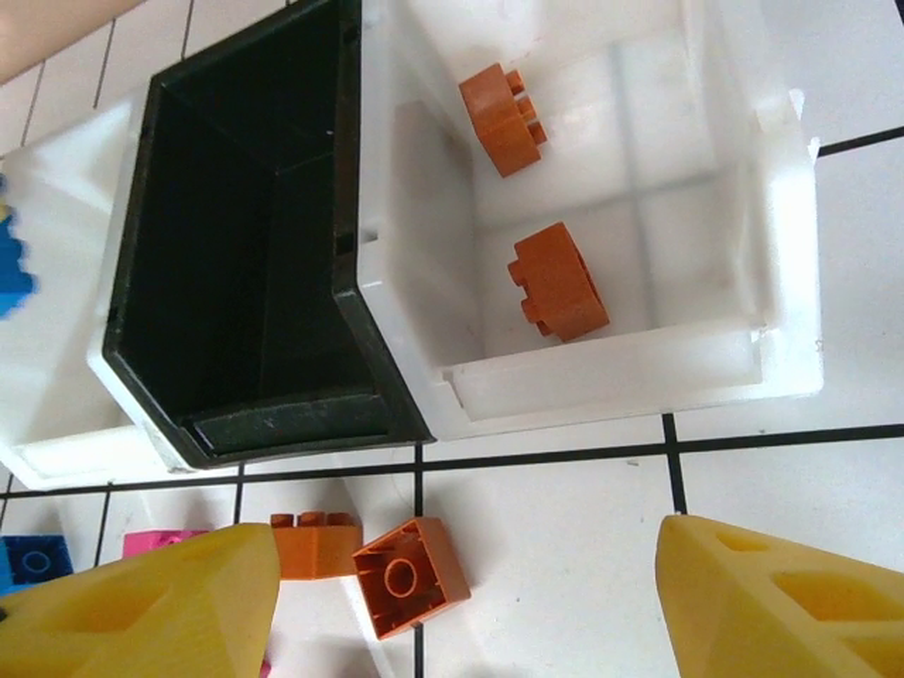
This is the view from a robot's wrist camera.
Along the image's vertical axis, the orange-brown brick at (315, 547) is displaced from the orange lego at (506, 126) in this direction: down.
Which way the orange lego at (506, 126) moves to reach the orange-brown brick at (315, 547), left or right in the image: left.
